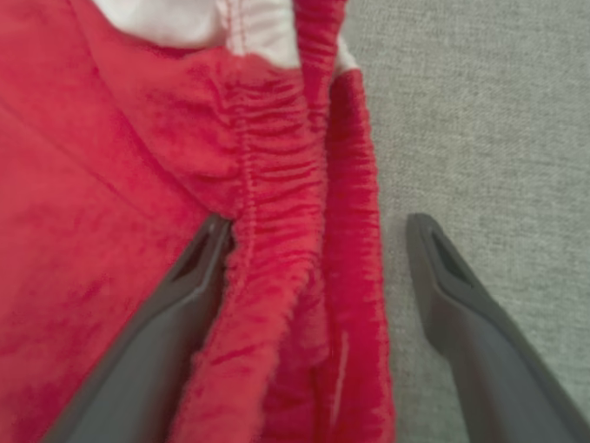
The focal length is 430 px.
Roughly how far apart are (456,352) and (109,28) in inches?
4.28

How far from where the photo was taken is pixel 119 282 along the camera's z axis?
0.096 meters

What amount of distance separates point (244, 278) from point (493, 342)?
0.045 metres

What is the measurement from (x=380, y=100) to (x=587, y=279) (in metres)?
0.068

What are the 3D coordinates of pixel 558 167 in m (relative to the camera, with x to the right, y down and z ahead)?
(0.068, -0.014, 0.109)

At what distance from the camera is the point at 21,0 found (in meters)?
0.126

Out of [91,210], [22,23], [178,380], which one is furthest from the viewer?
[22,23]

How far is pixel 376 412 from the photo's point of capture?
83 mm

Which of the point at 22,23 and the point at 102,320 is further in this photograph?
the point at 22,23

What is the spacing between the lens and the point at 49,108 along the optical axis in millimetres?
115

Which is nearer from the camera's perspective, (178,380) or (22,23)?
(178,380)

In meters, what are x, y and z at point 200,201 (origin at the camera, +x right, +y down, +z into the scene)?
(-0.022, -0.005, 0.102)

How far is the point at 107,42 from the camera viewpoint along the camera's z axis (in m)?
0.105

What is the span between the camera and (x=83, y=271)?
97 millimetres

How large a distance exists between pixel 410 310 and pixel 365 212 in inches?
0.93

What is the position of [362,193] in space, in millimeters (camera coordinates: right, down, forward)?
(15, -6, 98)

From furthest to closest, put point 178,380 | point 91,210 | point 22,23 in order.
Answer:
point 22,23
point 91,210
point 178,380

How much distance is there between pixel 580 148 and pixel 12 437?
0.479 feet

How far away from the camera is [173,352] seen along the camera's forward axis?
75 millimetres

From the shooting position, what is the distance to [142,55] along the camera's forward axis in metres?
0.100

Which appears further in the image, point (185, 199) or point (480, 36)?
point (480, 36)

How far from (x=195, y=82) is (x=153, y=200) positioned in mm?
31

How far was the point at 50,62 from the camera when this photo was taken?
0.119 m
